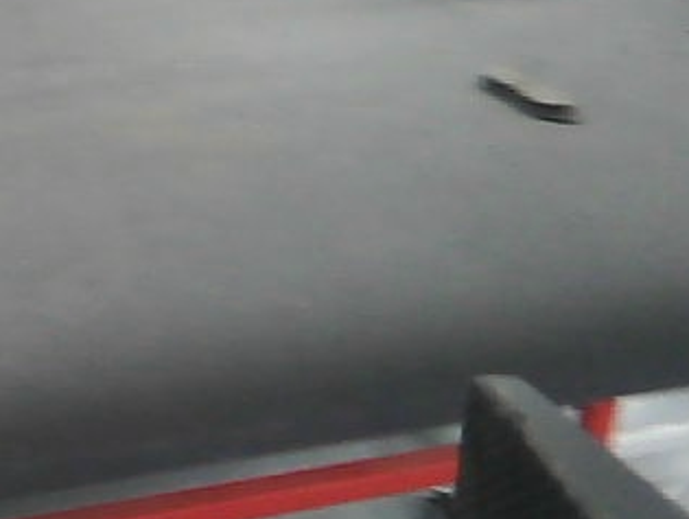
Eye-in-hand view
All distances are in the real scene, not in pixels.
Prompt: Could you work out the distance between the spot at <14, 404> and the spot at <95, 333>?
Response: approx. 6.1 centimetres

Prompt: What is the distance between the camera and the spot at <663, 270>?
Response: approx. 68.7 centimetres

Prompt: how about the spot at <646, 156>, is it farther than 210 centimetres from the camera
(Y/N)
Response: N

